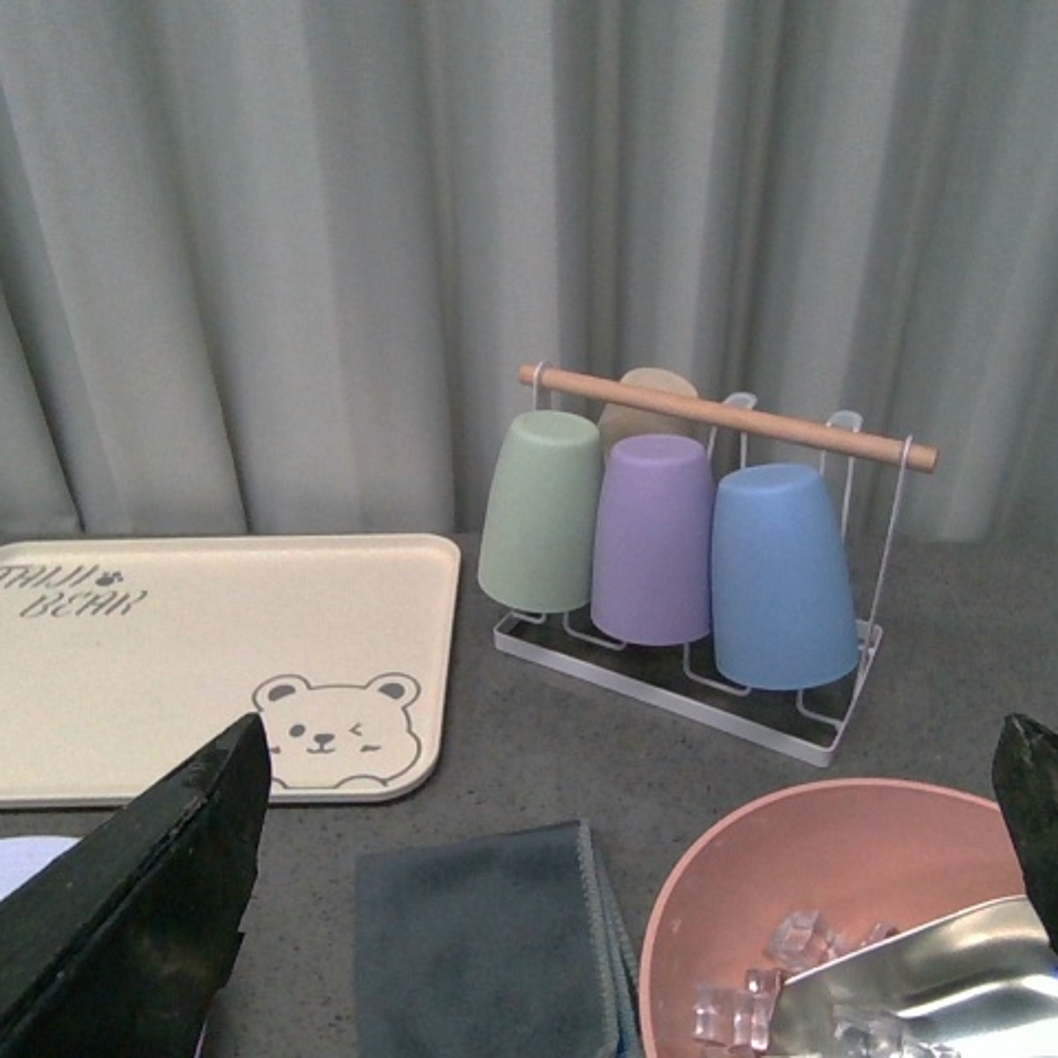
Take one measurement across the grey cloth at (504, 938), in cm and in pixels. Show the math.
Real size ≈ 12.5 cm
Edges: (355, 938), (627, 938)
Size in the image = 627 − 355 = 272 px
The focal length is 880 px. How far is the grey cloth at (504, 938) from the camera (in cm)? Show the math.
Depth = focal length × real size ÷ size in the image = 880 × 12.5 ÷ 272 = 40.4 cm
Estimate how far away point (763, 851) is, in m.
0.357
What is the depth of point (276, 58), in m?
0.552
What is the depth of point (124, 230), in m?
0.607
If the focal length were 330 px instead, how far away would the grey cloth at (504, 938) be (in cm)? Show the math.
Depth = focal length × real size ÷ size in the image = 330 × 12.5 ÷ 272 = 15.2 cm
